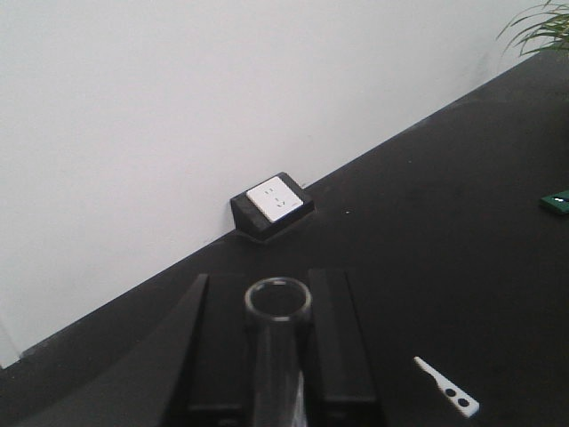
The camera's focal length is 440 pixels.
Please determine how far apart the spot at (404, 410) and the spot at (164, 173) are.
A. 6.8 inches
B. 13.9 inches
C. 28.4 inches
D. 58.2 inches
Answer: C
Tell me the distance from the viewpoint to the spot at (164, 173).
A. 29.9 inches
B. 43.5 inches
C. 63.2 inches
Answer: A
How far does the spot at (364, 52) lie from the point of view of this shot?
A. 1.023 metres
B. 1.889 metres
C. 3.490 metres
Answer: A
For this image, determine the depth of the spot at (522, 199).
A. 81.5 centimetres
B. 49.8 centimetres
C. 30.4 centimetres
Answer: A
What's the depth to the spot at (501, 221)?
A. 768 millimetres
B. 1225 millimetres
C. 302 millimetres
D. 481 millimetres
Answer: A
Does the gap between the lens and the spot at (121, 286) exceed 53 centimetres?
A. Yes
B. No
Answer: A
